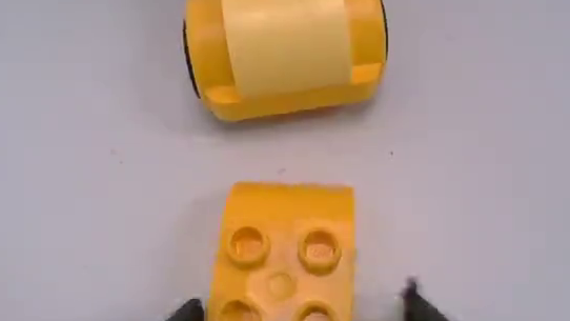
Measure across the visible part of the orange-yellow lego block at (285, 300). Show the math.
Real span ≈ 3.0 cm
Edge pixels: (209, 299), (351, 302)
Apparent span = sqrt((351 - 209)^2 + (302 - 299)^2) = 142 px
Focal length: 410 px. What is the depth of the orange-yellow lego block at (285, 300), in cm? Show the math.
Distance = focal length * real span / apparent span = 410 * 3.0 / 142 = 8.7 cm
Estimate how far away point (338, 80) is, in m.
0.116
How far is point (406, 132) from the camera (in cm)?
13.3
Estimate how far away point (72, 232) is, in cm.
12.0
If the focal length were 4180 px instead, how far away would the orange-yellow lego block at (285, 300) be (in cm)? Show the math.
Distance = focal length * real span / apparent span = 4180 * 3.0 / 142 = 88.3 cm
